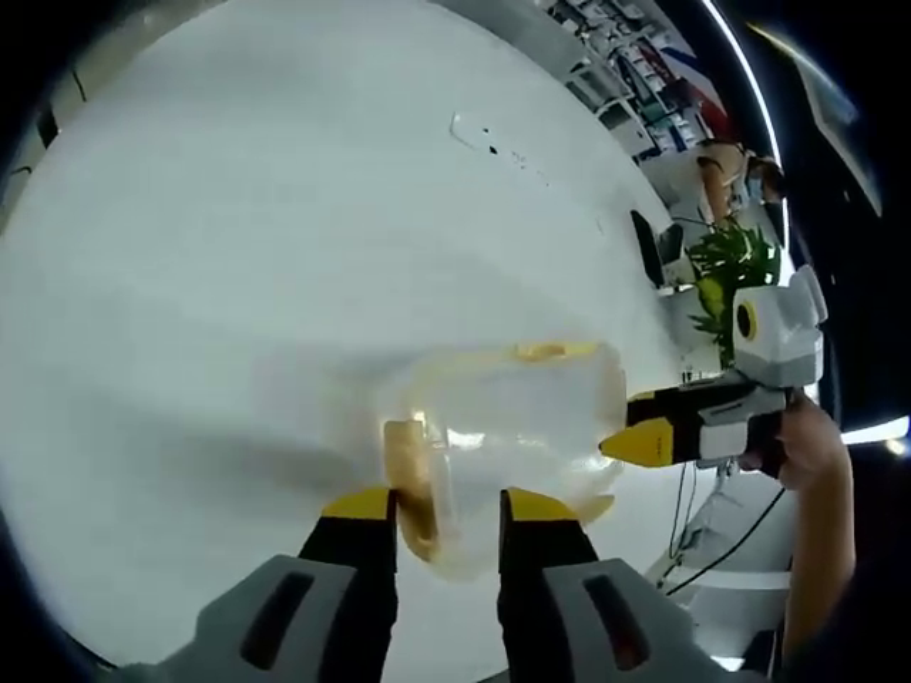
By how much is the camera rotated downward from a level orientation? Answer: approx. 55°
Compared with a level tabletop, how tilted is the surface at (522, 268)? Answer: approx. 0°
